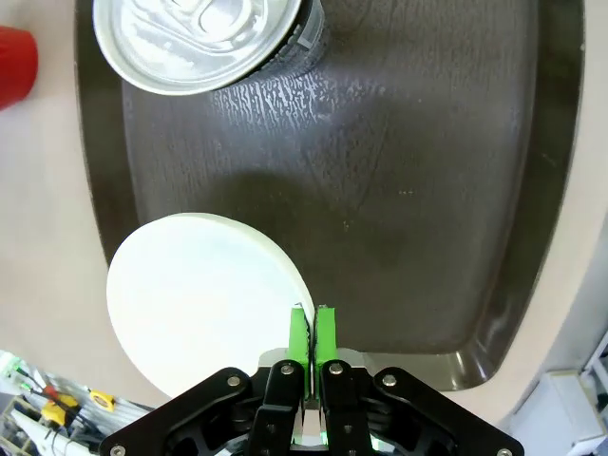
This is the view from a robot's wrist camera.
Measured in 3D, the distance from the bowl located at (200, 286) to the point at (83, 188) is 13.6 centimetres.
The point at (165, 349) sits 18.4 centimetres from the camera.
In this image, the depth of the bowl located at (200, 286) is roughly 17.3 centimetres.
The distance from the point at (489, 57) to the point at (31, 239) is 38.5 centimetres.
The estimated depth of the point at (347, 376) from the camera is 10.0 centimetres.
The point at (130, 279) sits 16.5 centimetres from the camera.
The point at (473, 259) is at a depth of 21.2 centimetres.
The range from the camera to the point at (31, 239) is 24.8 centimetres.
